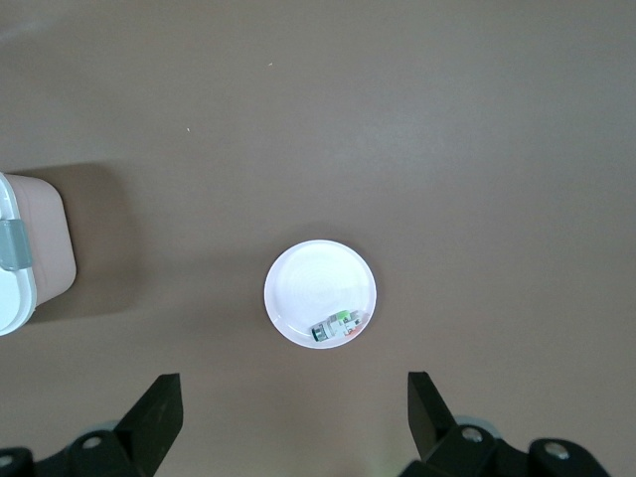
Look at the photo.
Q1. Distance of pixel column 588, row 246 relative to the white plate at pixel column 308, row 283?
A1. It's about 46.7 centimeters.

Q2. Camera distance of pixel column 122, row 409?
A2. 68.6 centimeters.

Q3. Tell me the distance from the camera to the white plate at pixel column 308, row 283.
A3. Roughly 64.2 centimeters.

Q4. Does pixel column 333, row 416 or pixel column 6, row 207 sit farther from the camera?
A4. I think pixel column 333, row 416.

Q5. How far back from the lens is pixel column 588, row 246?
A5. Its depth is about 62.9 centimeters.

Q6. Is pixel column 376, row 314 less than 100 centimeters from the camera?
A6. yes

Q7. I need the actual distance from pixel column 38, row 152 to pixel column 6, row 207, not the on-screen one.
A7. Best guess: 18.2 centimeters.

